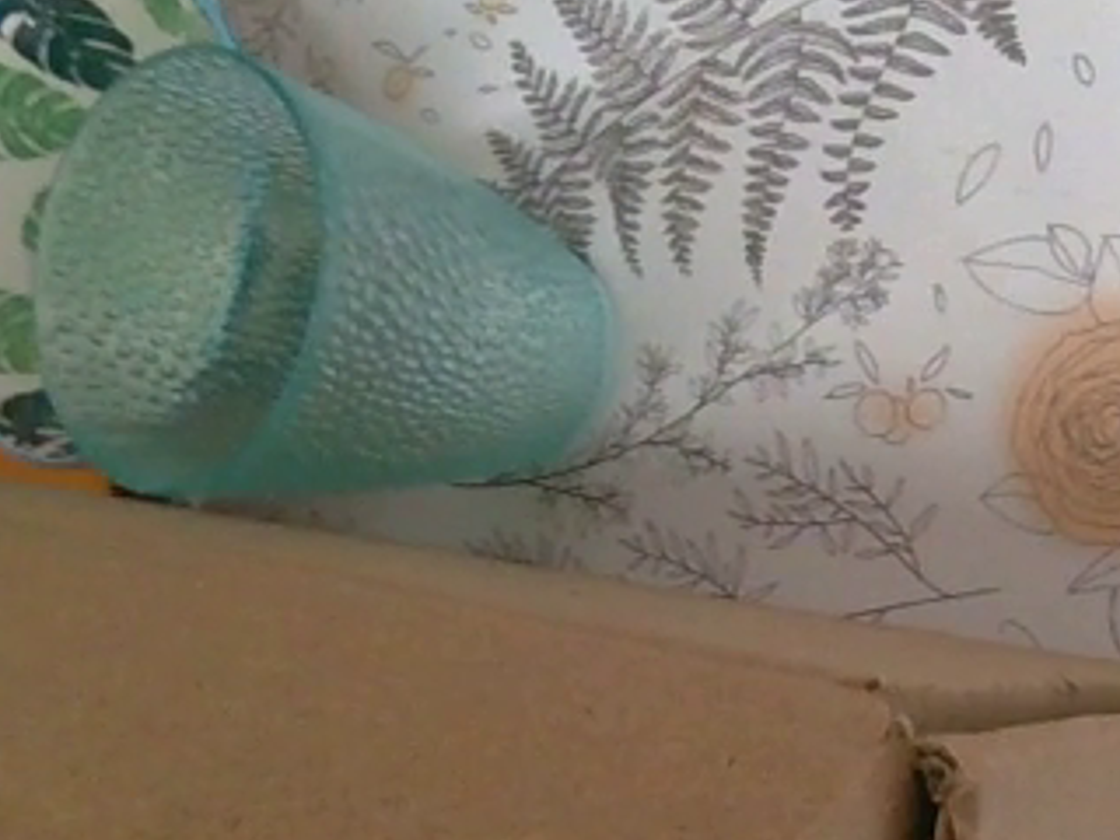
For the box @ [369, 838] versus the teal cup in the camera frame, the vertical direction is down.
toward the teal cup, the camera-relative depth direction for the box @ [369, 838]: farther
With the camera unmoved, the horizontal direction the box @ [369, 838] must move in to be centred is right.
